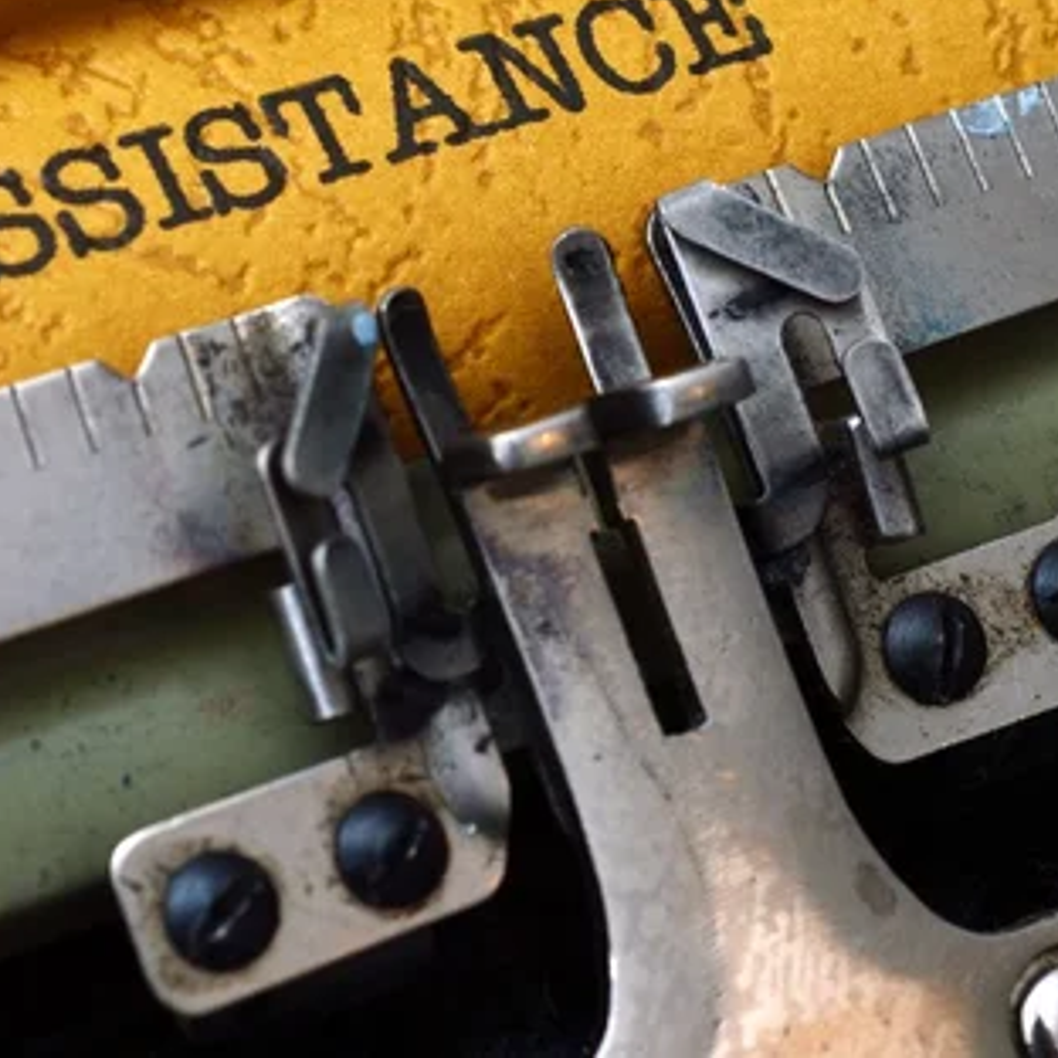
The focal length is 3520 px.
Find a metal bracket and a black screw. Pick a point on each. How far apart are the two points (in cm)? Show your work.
Metal bracket: at (357, 547), depth ≈ 13.6 cm
Black screw: at (222, 910), depth ≈ 13.4 cm
Gap in the image plane ≈ 1.5 cm
Depth gap = 13.6 - 13.4 = 0.2 cm
Total distance = √(gap in the image plane² + depth gap²) = √(1.5² + 0.2²) = 1.5 cm
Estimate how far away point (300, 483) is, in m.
0.135
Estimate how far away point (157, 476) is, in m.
0.138
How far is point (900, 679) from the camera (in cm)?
14.4
